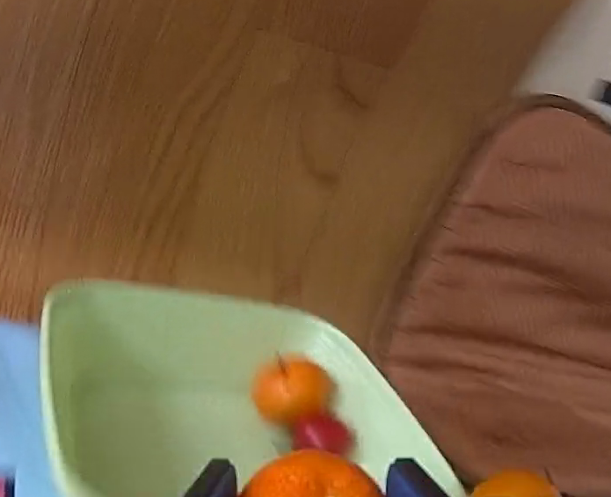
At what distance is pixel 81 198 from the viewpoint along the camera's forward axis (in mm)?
394

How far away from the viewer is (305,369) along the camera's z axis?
35.0 centimetres

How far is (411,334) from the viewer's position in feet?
1.56

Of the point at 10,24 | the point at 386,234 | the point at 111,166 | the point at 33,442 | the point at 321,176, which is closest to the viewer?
the point at 33,442

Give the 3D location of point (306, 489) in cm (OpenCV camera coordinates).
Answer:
(0.0, 5.3, 13.7)

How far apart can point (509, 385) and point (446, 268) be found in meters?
0.11

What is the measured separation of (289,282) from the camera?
46.1 centimetres

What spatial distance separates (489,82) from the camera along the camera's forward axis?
16.19 inches

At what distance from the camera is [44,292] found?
1.275 ft

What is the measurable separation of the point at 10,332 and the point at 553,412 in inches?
15.56

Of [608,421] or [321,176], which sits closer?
[321,176]

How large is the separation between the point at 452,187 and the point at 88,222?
245 mm

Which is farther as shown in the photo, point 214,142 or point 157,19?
point 214,142

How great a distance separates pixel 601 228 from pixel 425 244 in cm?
14.9

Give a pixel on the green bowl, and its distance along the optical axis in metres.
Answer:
[94, 421], 0.309 metres

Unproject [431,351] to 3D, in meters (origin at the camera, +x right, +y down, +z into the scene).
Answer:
(0.094, 0.076, 0.480)

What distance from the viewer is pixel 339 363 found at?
36.7cm

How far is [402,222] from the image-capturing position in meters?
0.46
